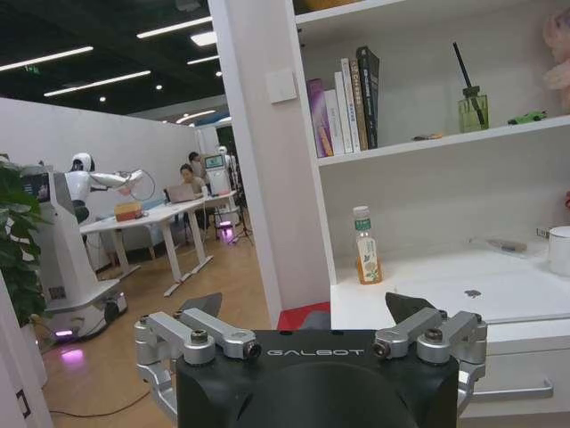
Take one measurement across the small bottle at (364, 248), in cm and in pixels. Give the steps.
Physical size ≈ 20.3 cm
Edges: (358, 207), (371, 284)
Apparent size = √((371 - 358)² + (284 - 207)²) = 78 px
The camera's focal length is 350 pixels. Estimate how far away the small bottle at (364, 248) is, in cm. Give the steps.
Depth = focal length · physical size / apparent size = 350 · 20.3 / 78 = 91.1 cm
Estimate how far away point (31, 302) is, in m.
2.050
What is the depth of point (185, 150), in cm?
626.9
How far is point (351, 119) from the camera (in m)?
0.914
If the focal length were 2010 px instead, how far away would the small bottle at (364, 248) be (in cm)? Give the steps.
Depth = focal length · physical size / apparent size = 2010 · 20.3 / 78 = 523.1 cm
